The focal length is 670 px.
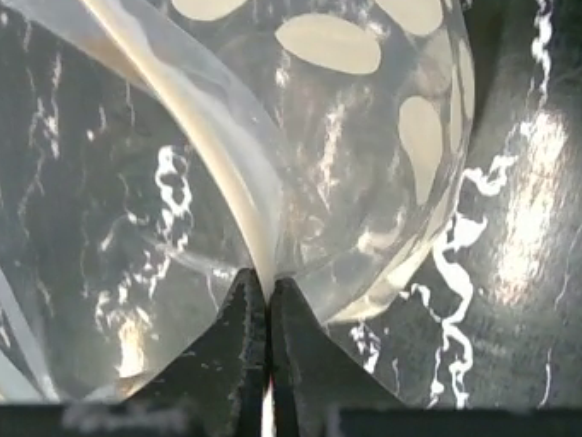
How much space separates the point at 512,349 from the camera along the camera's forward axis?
1.167 ft

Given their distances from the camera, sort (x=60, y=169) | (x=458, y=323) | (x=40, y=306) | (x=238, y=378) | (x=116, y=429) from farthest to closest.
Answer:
(x=40, y=306)
(x=60, y=169)
(x=458, y=323)
(x=238, y=378)
(x=116, y=429)

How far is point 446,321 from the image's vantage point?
36.5 cm

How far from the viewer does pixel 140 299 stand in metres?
0.45

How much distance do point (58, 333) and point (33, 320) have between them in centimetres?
2.3

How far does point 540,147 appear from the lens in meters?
0.31

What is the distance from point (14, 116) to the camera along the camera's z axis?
0.44 m

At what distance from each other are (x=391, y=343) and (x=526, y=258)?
0.09 meters

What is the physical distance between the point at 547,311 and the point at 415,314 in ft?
0.22

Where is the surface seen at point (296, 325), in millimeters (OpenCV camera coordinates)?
(1, 18, 112)

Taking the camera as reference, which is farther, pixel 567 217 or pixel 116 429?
pixel 567 217

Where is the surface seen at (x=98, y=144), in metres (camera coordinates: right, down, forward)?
(-0.122, -0.047, 0.419)

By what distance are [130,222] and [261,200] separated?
11.73 inches

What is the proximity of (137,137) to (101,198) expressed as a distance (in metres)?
0.06

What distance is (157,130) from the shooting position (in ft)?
1.30

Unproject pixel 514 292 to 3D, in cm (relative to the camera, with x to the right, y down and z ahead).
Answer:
(11.4, 3.8, 34.4)

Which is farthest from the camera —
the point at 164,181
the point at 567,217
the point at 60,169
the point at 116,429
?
the point at 60,169

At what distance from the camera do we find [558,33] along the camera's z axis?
11.48 inches

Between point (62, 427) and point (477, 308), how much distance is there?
34.1 centimetres

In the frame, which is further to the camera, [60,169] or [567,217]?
[60,169]

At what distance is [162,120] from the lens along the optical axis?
15.42 inches

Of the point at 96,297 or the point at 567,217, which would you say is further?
the point at 96,297

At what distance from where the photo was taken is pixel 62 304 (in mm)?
479
